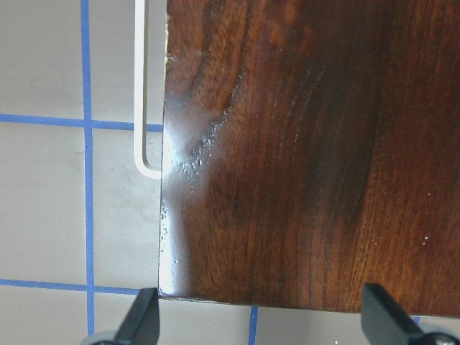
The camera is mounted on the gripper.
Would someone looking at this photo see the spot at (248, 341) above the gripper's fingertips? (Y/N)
N.

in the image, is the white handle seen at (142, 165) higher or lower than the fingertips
Higher.

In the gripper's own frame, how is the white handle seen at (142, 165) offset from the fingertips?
Left 8.9 centimetres, up 5.0 centimetres, forward 12.8 centimetres.

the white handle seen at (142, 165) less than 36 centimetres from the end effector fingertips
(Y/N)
Y.

